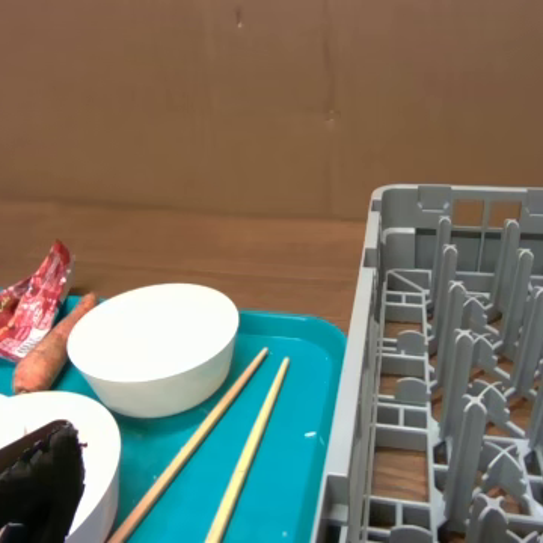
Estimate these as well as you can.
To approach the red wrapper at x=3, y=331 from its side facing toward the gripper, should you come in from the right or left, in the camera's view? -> right
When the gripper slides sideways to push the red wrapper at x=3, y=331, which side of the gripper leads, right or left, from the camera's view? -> left
